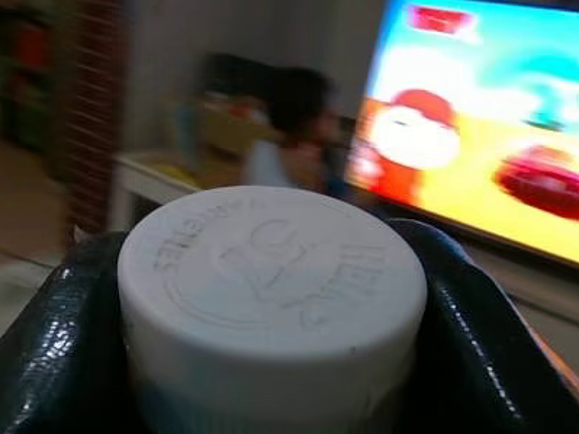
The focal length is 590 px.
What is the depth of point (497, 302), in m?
0.067
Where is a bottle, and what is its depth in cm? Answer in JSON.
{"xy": [273, 301], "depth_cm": 6.5}
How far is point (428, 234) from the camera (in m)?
0.079
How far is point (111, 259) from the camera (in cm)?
7.6
